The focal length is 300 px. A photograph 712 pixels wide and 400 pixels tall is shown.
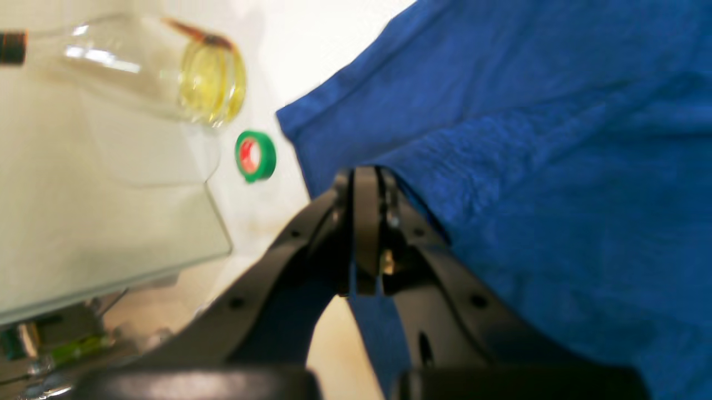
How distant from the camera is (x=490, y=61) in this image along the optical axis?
18.1 centimetres

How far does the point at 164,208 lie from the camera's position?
1.118 ft

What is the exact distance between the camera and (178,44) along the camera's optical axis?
1.074 feet

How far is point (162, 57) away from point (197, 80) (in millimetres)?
47

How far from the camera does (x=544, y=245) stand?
0.178 m

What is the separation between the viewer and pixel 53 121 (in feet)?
0.949

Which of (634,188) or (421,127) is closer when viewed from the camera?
(634,188)

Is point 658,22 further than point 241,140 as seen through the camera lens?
No

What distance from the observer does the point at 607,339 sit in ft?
0.544

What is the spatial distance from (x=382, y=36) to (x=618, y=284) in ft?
0.699

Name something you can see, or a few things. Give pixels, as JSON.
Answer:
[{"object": "clear glass jar", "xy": [161, 75]}]

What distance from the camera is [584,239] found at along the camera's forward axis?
0.545 feet

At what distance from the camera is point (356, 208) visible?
0.103 meters

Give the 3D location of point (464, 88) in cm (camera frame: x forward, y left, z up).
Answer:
(19.0, -6.5, 7.2)

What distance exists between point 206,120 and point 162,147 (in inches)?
2.82

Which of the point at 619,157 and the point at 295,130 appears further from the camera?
the point at 295,130

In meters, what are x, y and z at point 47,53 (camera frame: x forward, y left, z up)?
(0.296, 0.317, 0.151)

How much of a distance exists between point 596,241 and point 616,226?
1.2 centimetres
